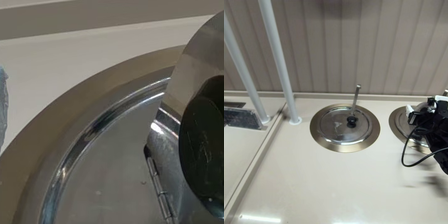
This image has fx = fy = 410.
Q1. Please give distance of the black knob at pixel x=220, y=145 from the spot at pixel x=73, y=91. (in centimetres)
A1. 13.8 cm

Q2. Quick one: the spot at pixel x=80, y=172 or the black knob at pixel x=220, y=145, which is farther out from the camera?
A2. the spot at pixel x=80, y=172

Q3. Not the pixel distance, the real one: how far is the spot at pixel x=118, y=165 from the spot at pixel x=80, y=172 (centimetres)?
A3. 1.9 cm

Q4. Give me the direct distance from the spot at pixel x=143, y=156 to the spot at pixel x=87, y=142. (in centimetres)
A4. 2.9 cm

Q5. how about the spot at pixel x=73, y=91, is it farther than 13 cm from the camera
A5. yes

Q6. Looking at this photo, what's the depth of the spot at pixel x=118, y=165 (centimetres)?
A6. 19.9 cm

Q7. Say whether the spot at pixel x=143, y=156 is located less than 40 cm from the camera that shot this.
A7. yes

